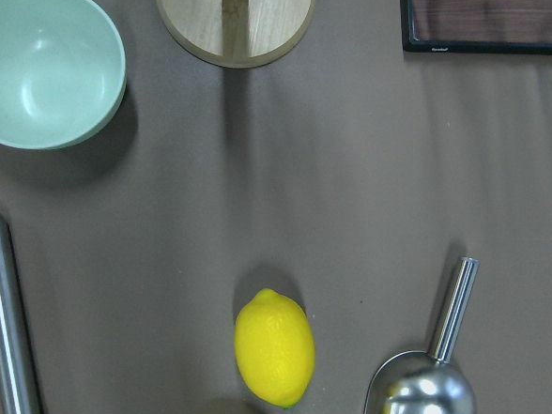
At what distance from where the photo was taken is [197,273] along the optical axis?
0.39 m

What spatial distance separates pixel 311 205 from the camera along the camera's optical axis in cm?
40.1

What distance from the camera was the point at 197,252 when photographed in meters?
0.39

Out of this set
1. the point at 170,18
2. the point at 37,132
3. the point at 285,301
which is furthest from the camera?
the point at 170,18

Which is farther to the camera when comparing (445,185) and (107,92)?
(445,185)

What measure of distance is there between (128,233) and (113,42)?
0.16 metres

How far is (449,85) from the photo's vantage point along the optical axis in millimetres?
422

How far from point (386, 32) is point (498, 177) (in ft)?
0.59

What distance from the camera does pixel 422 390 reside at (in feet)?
1.21

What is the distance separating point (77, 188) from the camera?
0.39 metres

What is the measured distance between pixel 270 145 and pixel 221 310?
156mm

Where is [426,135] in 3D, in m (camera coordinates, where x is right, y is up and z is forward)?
(0.146, 0.069, 0.416)

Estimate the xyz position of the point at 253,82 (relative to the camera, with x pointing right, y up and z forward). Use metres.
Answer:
(-0.022, 0.118, 0.409)

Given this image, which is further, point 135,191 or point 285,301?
point 135,191

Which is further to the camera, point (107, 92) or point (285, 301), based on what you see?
point (107, 92)

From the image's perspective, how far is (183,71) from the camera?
0.41 m

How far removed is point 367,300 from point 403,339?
0.05 meters

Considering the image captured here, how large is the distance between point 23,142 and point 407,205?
0.33 meters

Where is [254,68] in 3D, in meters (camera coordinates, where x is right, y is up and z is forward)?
(-0.020, 0.132, 0.411)

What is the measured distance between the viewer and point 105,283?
381 millimetres

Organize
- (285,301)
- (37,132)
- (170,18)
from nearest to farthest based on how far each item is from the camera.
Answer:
(285,301)
(37,132)
(170,18)

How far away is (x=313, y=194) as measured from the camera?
402 millimetres
